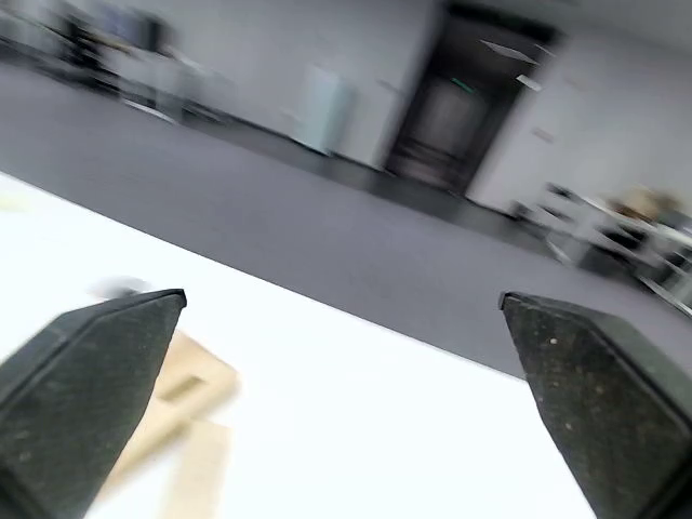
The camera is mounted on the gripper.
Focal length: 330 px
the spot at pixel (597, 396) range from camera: 7 cm
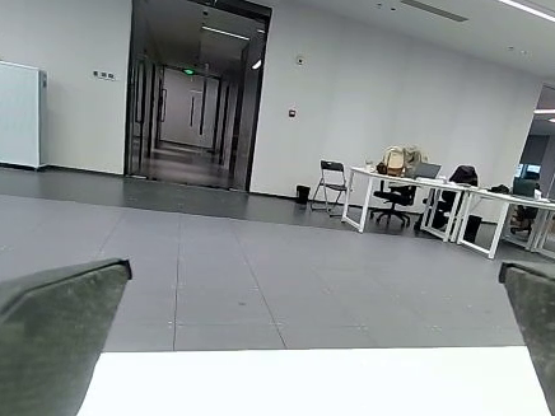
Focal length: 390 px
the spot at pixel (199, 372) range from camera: 39 cm
